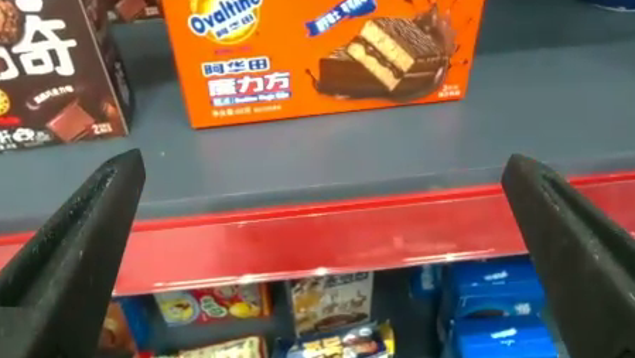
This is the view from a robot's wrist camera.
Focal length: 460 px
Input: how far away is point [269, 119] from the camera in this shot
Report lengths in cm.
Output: about 28.9 cm
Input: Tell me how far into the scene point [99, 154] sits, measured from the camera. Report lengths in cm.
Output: about 27.2 cm
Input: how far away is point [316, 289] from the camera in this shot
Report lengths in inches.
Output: about 21.7 in
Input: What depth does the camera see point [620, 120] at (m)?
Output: about 0.293 m
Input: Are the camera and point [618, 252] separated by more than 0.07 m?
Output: yes
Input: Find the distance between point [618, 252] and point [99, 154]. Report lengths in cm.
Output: about 26.2 cm
